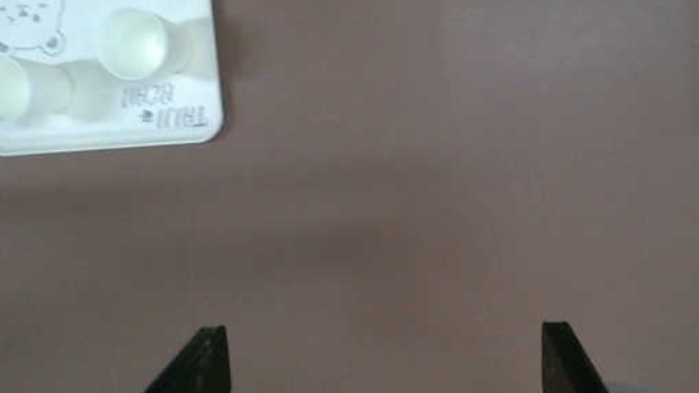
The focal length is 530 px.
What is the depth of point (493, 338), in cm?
64.2
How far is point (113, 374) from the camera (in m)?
0.676
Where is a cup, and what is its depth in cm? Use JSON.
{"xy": [19, 90], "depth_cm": 56.2}
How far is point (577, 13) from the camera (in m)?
0.599
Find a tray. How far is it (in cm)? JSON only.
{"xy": [175, 109], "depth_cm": 63.2}
